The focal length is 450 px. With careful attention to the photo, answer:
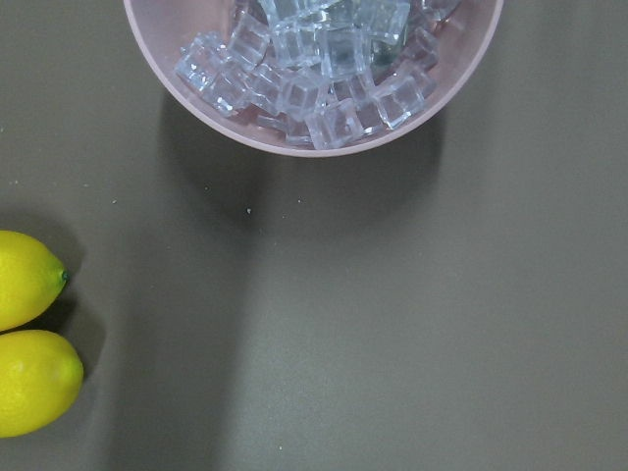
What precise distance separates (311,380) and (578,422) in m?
0.203

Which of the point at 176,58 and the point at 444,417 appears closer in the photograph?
the point at 176,58

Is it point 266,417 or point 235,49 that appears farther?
point 266,417

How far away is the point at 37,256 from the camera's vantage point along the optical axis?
0.299 meters

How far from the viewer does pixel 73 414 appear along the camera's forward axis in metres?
0.340

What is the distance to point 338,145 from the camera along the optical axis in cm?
25.4

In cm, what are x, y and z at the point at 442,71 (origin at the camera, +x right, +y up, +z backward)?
(7.8, 10.0, -27.8)

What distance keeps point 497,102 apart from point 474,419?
0.772 ft

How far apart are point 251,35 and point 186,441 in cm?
28.9

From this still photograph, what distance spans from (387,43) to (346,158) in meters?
0.098

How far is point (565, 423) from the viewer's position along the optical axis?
0.339m

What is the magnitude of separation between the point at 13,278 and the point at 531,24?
1.293 feet

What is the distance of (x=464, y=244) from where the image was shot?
33.5 cm

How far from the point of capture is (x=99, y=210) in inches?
13.19

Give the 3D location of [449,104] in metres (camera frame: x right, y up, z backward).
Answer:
(0.098, 0.095, -0.332)

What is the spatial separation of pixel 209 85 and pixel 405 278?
7.46 inches

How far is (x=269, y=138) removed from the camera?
0.288 meters

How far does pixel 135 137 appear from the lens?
0.333 meters

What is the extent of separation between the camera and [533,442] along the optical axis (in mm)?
339

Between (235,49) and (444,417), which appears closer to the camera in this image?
(235,49)

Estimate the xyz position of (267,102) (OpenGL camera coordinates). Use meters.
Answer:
(-0.029, 0.081, -0.279)
